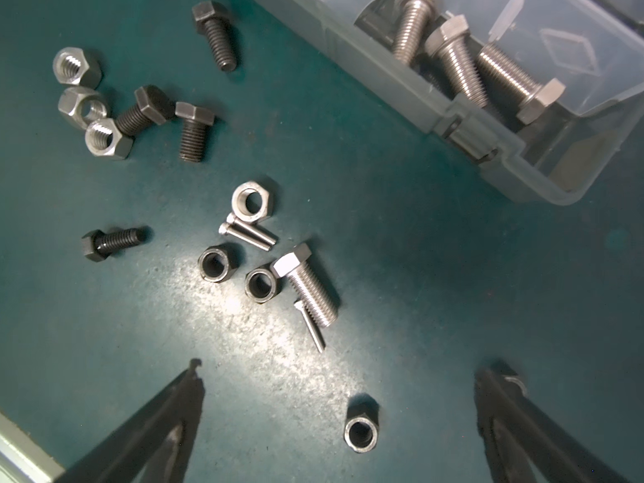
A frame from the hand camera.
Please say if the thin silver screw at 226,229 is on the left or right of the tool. left
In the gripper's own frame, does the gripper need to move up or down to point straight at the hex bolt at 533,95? up
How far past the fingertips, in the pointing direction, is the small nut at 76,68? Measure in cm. 16.5 cm
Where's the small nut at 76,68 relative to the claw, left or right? left
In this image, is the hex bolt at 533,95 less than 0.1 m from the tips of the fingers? no
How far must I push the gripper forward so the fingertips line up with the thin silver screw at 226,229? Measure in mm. 104 mm
